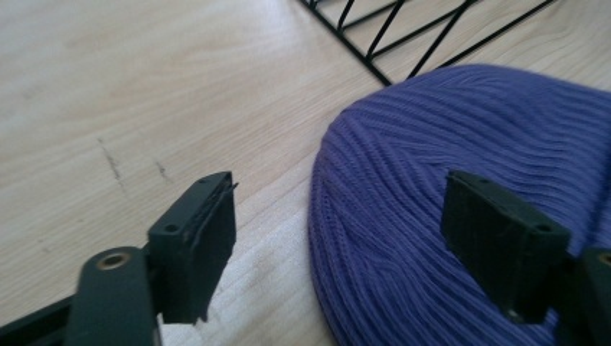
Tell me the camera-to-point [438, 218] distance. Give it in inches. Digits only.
5.5

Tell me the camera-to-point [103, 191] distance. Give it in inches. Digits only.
6.4

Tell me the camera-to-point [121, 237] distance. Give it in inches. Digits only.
6.0

